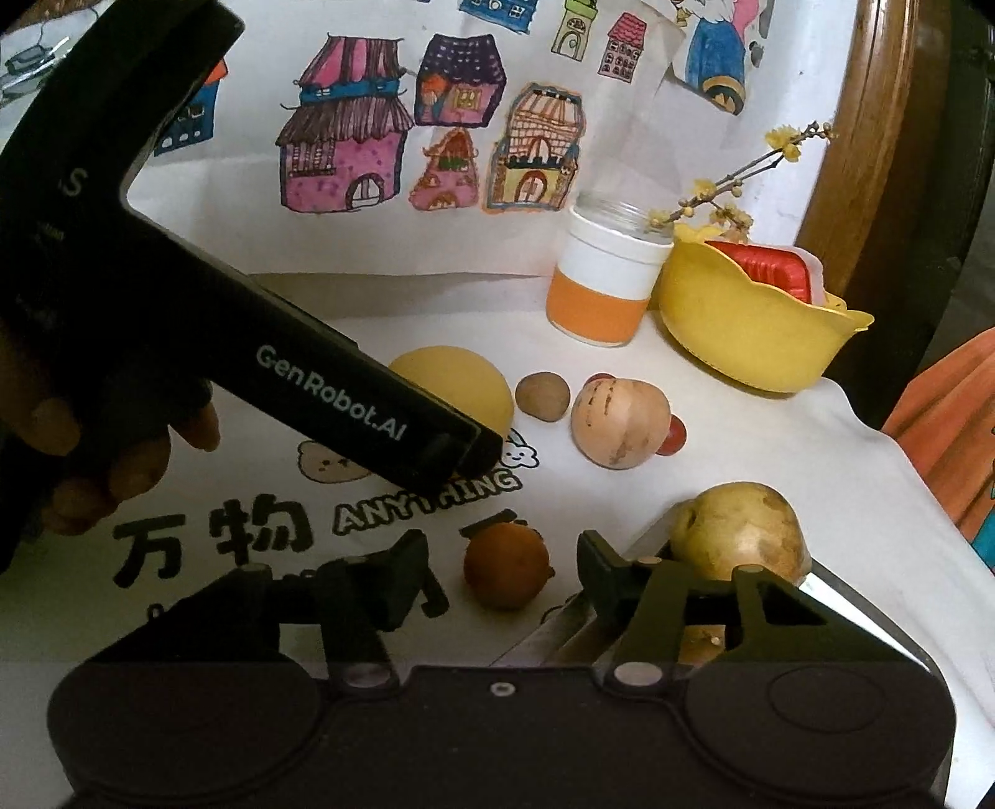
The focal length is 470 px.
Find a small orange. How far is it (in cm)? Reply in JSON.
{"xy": [505, 563], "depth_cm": 15.1}
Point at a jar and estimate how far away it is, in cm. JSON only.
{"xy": [609, 265], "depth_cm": 31.0}
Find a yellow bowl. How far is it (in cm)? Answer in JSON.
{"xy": [758, 335], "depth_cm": 30.7}
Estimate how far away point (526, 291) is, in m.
0.37
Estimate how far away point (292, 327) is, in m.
0.08
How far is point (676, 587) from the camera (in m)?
0.08
